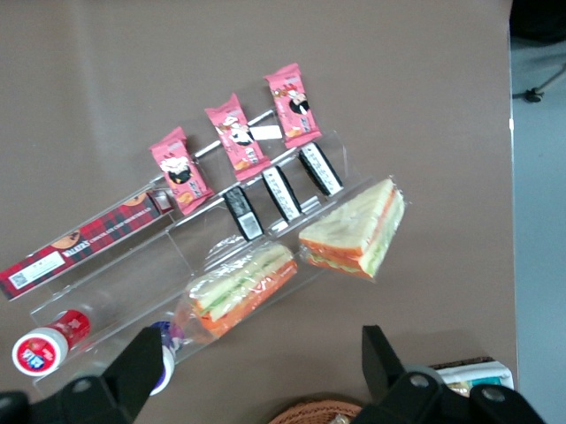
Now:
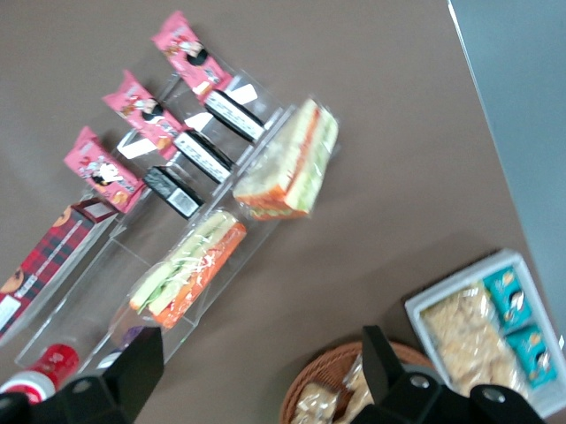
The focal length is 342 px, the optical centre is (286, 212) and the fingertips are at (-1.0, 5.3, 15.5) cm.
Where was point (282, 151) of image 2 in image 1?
[360, 216]
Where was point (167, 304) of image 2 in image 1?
[223, 314]
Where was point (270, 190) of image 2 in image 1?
[348, 248]
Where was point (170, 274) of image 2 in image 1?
[232, 288]
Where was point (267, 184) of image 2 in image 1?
[346, 242]
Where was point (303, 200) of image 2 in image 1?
[371, 265]
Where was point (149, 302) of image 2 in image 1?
[211, 308]
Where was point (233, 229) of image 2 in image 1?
[288, 264]
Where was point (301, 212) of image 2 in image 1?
[366, 274]
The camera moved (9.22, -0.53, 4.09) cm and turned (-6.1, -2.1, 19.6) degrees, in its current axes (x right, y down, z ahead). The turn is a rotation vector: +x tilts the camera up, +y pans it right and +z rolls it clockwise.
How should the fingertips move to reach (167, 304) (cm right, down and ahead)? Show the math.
Same point in image 1: (223, 314)
Lens distortion: small
With the camera's turn undone = (223, 314) rotated by (6.1, 2.1, -19.6) degrees = (268, 288)
Parallax in x = 268 - 167 = 101 px
Pixels from centre = 268 - 286 = -18 px
Depth = (focal length * move right - pixels from centre * move ahead) / parallax = (342 * 9.22 - (-18) * 4.09) / 101 = (3153.24 - (-73.62)) / 101 = 3226.86 / 101 = 31.9 cm
Right of the camera = (x - centre x) * depth / focal length = (167 - 286) * 31.9 / 342 = -11.1 cm
Down from the camera = (y - centre y) * depth / focal length = (304 - 212) * 31.9 / 342 = 8.6 cm
From the fingertips = (right, down, depth) - fingertips = (-11.1, 8.6, 31.9) - (-1.0, 5.3, 15.5) = (-10.1, 3.3, 16.4) cm
Would closing now pinch that exact spot? no
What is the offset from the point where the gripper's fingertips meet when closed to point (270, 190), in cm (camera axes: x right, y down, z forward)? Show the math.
Same point in image 1: (348, 248)
Lens distortion: small
With the camera's turn undone = (348, 248) rotated by (6.1, 2.1, -19.6) degrees = (363, 187)
Parallax in x = 363 - 270 = 93 px
Pixels from centre = 363 - 286 = 77 px
Depth = (focal length * move right - pixels from centre * move ahead) / parallax = (342 * 9.22 - 77 * 4.09) / 93 = (3153.24 - 314.93) / 93 = 2838.31 / 93 = 30.5 cm
Right of the camera = (x - centre x) * depth / focal length = (270 - 286) * 30.5 / 342 = -1.4 cm
Down from the camera = (y - centre y) * depth / focal length = (190 - 212) * 30.5 / 342 = -2.0 cm
From the fingertips = (right, down, depth) - fingertips = (-1.4, -2.0, 30.5) - (-1.0, 5.3, 15.5) = (-0.4, -7.3, 15.0) cm
Would closing now pinch that exact spot? no
